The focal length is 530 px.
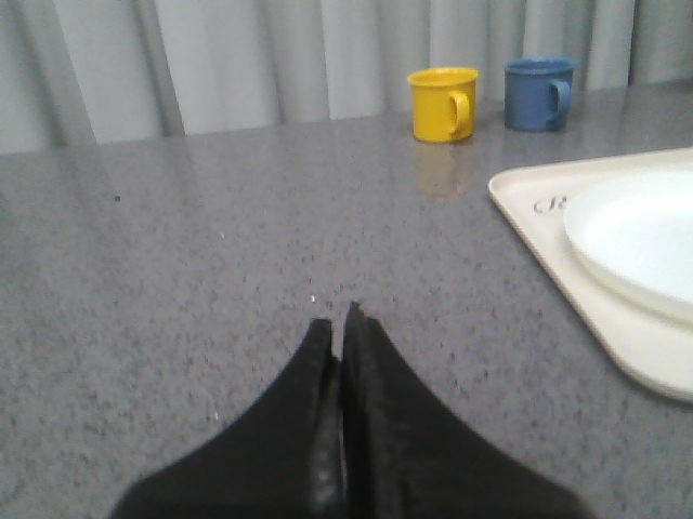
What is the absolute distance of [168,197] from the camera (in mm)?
526

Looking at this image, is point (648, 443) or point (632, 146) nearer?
point (648, 443)

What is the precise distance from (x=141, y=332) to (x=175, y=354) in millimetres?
37

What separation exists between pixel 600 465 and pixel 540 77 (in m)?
0.45

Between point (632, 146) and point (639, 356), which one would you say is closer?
point (639, 356)

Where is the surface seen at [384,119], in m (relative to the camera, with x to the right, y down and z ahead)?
(0.049, -0.153, 0.698)

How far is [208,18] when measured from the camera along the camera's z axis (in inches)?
25.93

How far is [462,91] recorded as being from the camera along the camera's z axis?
0.56 metres

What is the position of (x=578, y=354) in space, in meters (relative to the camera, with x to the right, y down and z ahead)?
(0.118, 0.061, 0.274)

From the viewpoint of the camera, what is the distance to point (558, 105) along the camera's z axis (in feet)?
1.85

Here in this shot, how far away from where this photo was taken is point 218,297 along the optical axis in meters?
0.35

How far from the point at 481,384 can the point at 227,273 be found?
198 mm

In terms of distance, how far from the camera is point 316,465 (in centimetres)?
6.9

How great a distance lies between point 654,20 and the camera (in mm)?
698

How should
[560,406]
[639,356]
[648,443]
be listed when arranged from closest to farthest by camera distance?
[648,443] → [560,406] → [639,356]

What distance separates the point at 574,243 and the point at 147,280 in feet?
0.95

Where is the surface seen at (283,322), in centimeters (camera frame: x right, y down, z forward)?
(-3.9, 5.3, 32.1)

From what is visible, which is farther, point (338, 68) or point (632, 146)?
point (338, 68)

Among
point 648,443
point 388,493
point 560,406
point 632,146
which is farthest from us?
point 632,146

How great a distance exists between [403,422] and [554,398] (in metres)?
0.20

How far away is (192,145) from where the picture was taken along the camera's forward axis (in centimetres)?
67.7

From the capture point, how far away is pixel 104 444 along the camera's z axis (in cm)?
25.1

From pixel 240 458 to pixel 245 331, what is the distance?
0.26m
